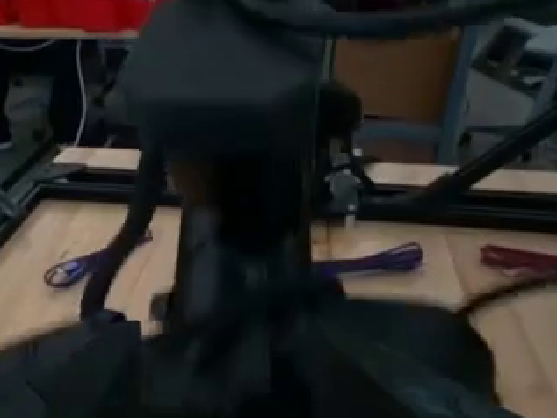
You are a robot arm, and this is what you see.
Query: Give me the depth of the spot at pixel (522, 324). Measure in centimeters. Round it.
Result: 59 cm
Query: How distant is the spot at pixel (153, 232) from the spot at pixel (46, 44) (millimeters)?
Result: 1977 mm
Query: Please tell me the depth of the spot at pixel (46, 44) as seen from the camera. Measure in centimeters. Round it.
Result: 234 cm
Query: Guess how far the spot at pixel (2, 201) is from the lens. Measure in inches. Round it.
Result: 28 in
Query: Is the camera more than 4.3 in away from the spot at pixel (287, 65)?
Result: yes
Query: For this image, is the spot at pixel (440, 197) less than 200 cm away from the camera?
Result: yes
